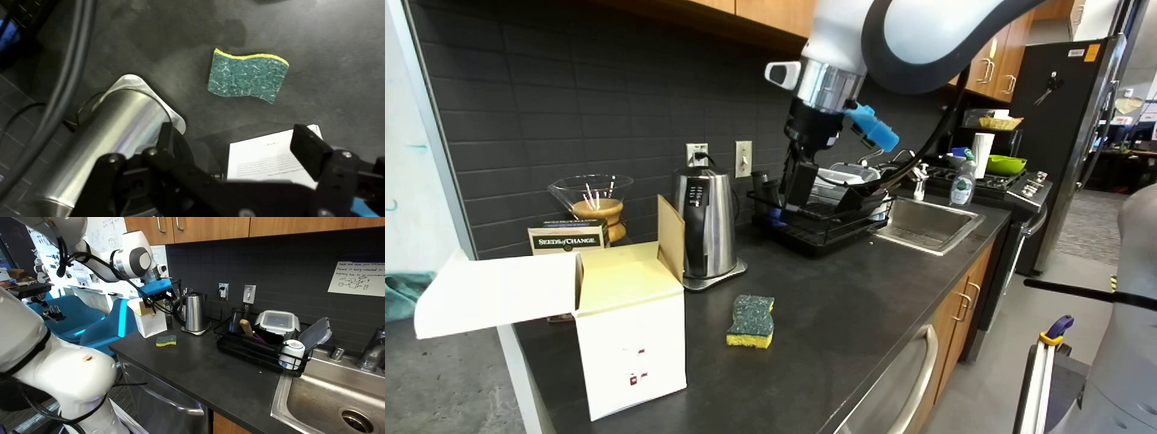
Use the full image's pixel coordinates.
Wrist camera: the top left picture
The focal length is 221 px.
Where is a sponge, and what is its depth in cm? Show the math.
Location: (246, 77)
Edges: (210, 70), (283, 80)
Size in the image = √((283 - 210)² + (80 - 70)²) = 74 px
Actual size ≈ 11.1 cm
Distance = focal length · actual size / size in the image = 221 · 11.1 / 74 = 33.1 cm
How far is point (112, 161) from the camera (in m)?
0.104
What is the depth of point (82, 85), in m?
0.450
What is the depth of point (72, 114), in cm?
49.6
